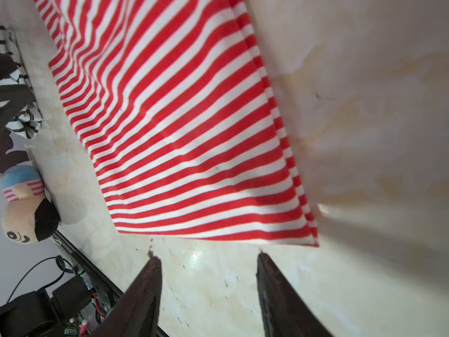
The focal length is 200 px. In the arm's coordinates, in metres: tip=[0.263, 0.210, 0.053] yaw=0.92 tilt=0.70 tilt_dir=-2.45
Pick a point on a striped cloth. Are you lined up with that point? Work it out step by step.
Striped cloth: at (156, 64)
Going straight down, the gripper lands at: (241, 229)
Gap right in the image ≈ -0.052 m
Gap up in the image ≈ 0.087 m
Image right, in the arm's axes = (cos(yaw), sin(yaw)) = (cos(0.92), sin(0.92)) = (0.606, 0.796)
Image up, in the arm's axes = (-sin(yaw), cos(yaw)) = (-0.796, 0.606)
Move = gap right × image right + gap up × image up = -0.052 × (0.606, 0.796) + 0.087 × (-0.796, 0.606) = (-0.101, 0.011) m
New position = tip + move = (0.263, 0.210) + (-0.101, 0.011) = (0.162, 0.221) m
Length of the move = √((-0.101)² + 0.011²) = 0.102 m
Lined up (within 0.02 m)? 0.102 ≥ 0.02, so no
